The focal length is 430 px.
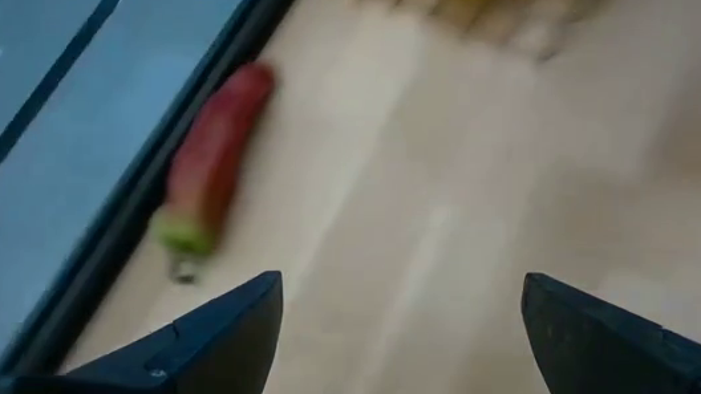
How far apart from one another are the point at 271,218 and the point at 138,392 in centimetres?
20.5

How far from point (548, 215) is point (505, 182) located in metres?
0.029

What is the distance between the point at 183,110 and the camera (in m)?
0.272

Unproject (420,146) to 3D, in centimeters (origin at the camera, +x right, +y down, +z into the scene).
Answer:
(4.2, -3.0, 25.5)

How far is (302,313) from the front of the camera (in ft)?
0.756

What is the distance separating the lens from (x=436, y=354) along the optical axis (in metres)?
0.212

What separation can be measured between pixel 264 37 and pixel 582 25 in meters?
0.206

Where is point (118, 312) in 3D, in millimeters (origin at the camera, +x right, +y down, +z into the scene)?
(-132, 66, 247)

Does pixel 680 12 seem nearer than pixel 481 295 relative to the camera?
No

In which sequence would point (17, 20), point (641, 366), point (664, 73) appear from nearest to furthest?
1. point (641, 366)
2. point (664, 73)
3. point (17, 20)

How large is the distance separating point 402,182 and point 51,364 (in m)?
0.216

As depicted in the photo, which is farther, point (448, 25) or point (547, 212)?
point (448, 25)

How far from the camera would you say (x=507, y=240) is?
0.743ft

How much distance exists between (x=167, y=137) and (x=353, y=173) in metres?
0.116

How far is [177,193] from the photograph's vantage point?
0.239 m

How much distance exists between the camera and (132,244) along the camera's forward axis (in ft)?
0.835

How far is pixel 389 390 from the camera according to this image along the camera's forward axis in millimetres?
209

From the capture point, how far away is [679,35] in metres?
0.254

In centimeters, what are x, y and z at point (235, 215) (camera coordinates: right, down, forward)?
(-6.8, 1.1, 25.8)

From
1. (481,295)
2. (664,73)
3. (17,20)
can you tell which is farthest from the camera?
(17,20)

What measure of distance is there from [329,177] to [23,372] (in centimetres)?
19.3

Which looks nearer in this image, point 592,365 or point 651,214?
point 592,365

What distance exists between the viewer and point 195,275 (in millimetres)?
248
